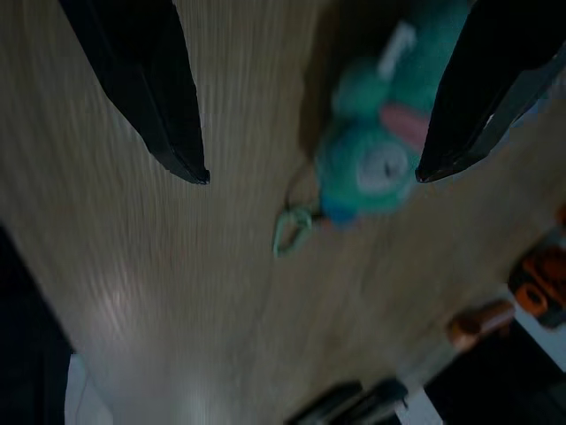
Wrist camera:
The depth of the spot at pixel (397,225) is 28.9 centimeters.
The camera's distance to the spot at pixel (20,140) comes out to 12.8 centimeters.
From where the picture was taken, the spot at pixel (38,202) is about 14.8 centimeters away.
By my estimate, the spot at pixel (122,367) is 28.1 centimeters from the camera.
